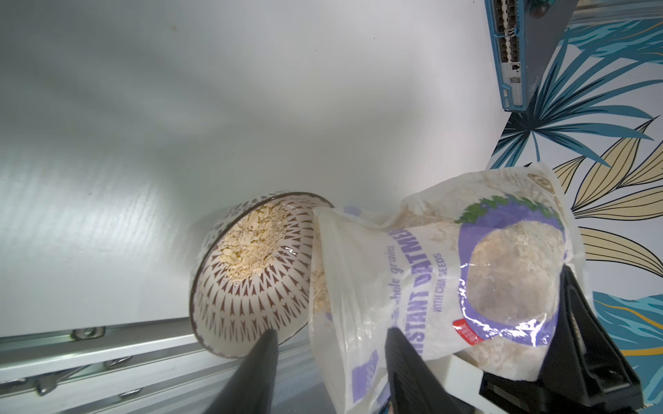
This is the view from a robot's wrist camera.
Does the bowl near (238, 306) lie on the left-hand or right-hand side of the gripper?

Left.

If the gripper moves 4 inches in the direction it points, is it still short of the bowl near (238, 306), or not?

No.

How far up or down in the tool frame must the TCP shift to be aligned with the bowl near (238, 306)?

Down by 2.2 inches.

